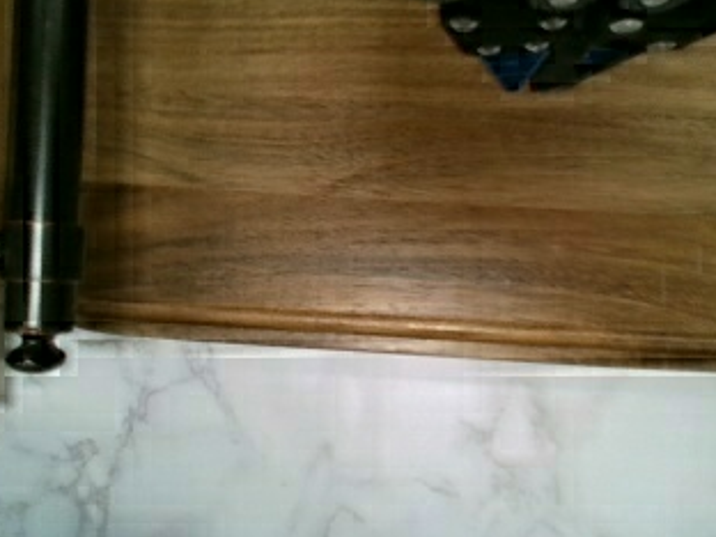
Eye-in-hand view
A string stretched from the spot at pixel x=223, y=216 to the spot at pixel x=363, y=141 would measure 6.8 centimeters.
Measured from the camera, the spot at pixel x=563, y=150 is 29.5 centimeters away.
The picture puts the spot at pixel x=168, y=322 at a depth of 30.7 centimeters.
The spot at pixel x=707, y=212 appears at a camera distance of 29.0 centimeters.
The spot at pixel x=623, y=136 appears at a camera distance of 29.4 centimeters.
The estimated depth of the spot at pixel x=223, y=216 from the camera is 30.6 centimeters.
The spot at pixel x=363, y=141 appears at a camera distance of 30.3 centimeters.
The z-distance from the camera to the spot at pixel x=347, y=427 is 31.3 centimeters.
